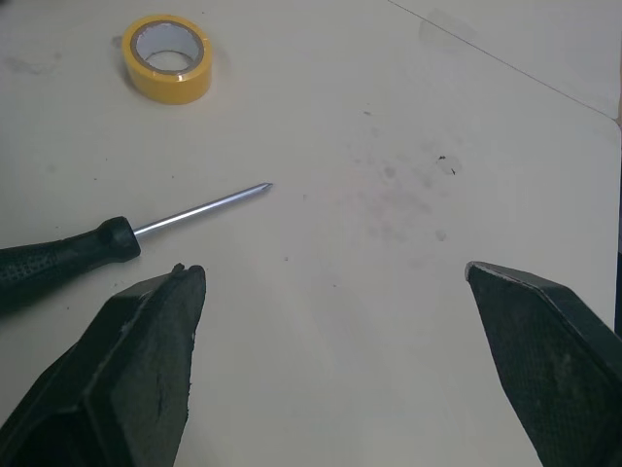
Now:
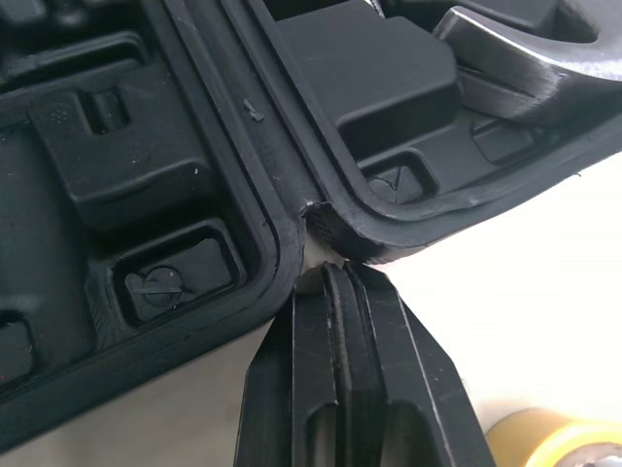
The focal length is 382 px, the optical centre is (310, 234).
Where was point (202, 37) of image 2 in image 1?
out of view
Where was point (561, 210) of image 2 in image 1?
out of view
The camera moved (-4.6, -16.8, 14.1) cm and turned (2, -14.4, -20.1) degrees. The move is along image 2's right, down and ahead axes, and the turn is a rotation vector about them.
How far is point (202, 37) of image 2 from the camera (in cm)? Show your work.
In image 1: out of view, so can't triangulate
Depth by eye ≈ 9.6 cm
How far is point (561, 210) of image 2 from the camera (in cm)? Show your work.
In image 1: out of view, so can't triangulate
Depth by eye ≈ 11.8 cm
